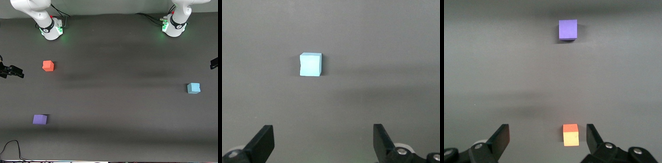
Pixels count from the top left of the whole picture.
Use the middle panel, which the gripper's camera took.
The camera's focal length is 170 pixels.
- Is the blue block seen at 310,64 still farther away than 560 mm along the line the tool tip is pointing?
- No.
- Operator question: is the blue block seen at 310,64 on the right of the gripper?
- No.
